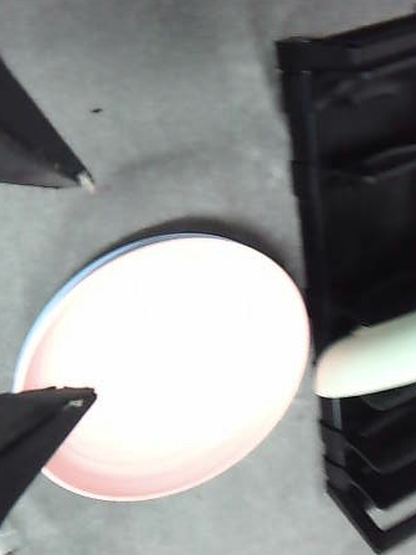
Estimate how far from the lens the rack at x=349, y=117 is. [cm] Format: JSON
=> {"answer_cm": 37.1}
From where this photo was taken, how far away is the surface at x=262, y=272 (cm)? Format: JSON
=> {"answer_cm": 37.8}
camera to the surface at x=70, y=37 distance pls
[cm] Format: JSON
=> {"answer_cm": 29.7}
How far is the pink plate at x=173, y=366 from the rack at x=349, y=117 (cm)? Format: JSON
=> {"answer_cm": 20.9}
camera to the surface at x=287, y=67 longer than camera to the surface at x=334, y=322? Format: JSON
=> {"answer": false}
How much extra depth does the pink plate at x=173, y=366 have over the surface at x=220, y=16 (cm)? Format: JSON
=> {"answer_cm": 8.3}
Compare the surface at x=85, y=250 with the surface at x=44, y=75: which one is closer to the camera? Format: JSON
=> {"answer": "surface at x=44, y=75"}
